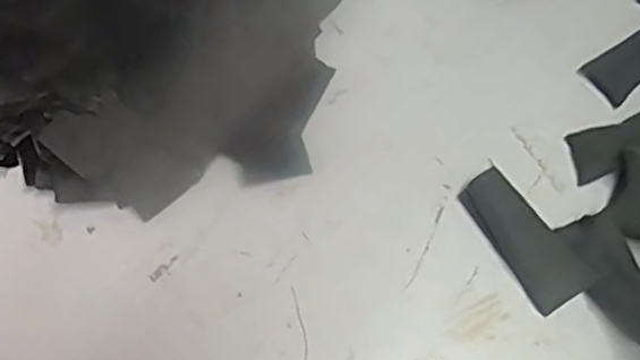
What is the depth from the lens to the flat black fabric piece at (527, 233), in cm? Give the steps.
Edge pixels: (478, 175), (572, 299)
Real size across the line of sight ≈ 10.9 cm
Apparent size = √((572 − 478)² + (299 − 175)²) = 156 px
Focal length ≈ 670 px
Depth = focal length × real size ÷ apparent size = 670 × 10.9 ÷ 156 = 46.8 cm
